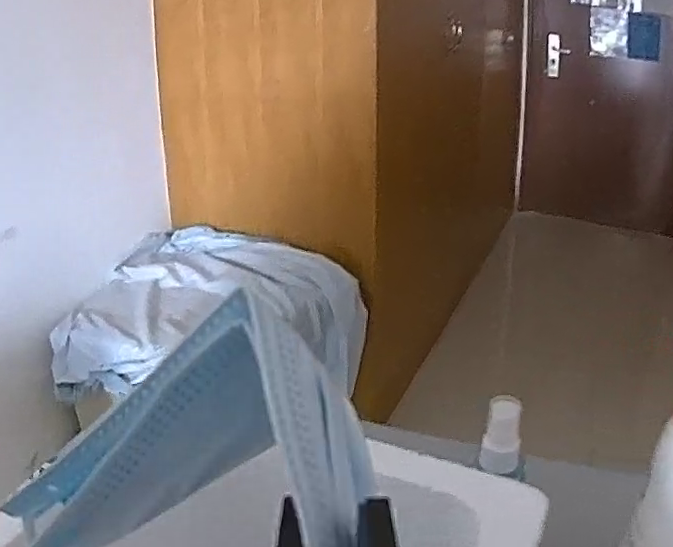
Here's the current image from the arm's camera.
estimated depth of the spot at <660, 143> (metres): 3.233
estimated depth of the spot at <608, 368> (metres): 2.007
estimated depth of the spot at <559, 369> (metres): 1.999
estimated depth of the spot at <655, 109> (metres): 3.179
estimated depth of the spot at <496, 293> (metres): 2.575
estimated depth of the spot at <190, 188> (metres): 1.583
